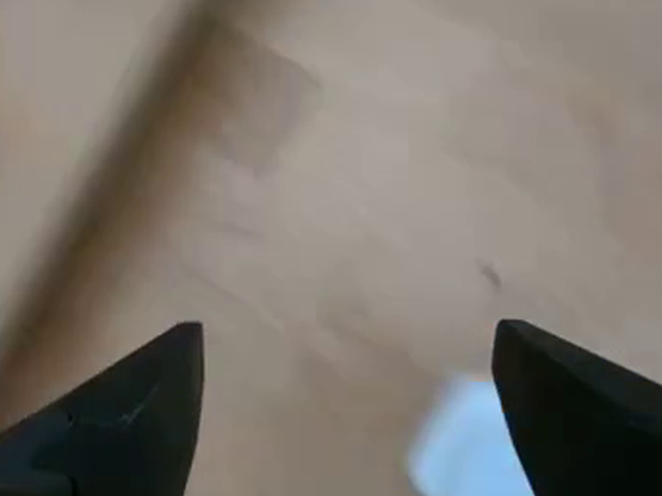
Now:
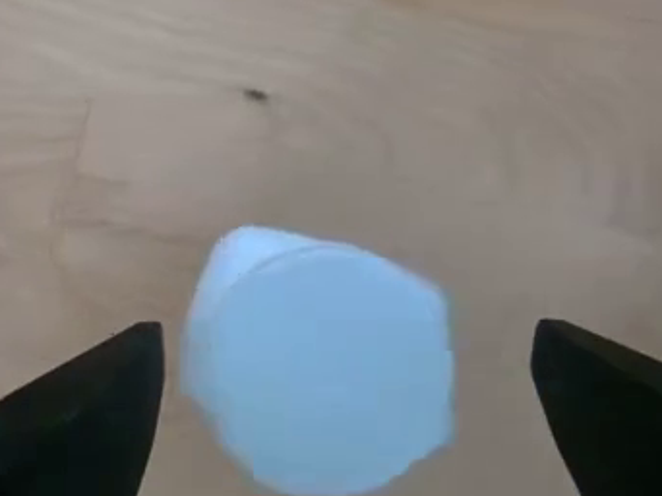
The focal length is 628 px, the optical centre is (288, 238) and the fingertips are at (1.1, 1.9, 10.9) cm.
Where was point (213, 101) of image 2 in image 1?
[458, 269]
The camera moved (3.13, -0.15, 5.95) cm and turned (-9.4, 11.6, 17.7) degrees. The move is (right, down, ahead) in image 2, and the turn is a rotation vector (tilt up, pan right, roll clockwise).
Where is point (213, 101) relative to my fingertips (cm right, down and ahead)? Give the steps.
In image 1: (458, 269)
Lens distortion: small
Corrected for the turn = (458, 269) rotated by (9.4, -11.6, -17.7) degrees = (315, 135)
Disparity in x = 315 - 213 = 102 px
Pixels from centre = 315 - 288 = 27 px
Depth = (focal length · move right - pixels from centre · move ahead) / disparity = (628 · 3.13 - 27 · 5.95) / 102 = (1965.64 - 160.65) / 102 = 1804.99 / 102 = 17.7 cm
Right of the camera = (x - centre x) · depth / focal length = (213 - 288) · 17.7 / 628 = -2.1 cm
Down from the camera = (y - centre y) · depth / focal length = (101 - 238) · 17.7 / 628 = -3.9 cm
Offset = (right, down, depth) - fingertips = (-2.1, -3.9, 17.7) - (1.1, 1.9, 10.9) = (-3.2, -5.8, 6.8) cm
Between the fingers? no
